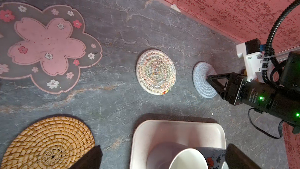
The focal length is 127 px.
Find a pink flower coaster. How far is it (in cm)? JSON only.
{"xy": [43, 46], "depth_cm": 21.2}
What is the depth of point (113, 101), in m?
0.250
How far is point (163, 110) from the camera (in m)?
0.300
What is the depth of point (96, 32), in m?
0.260
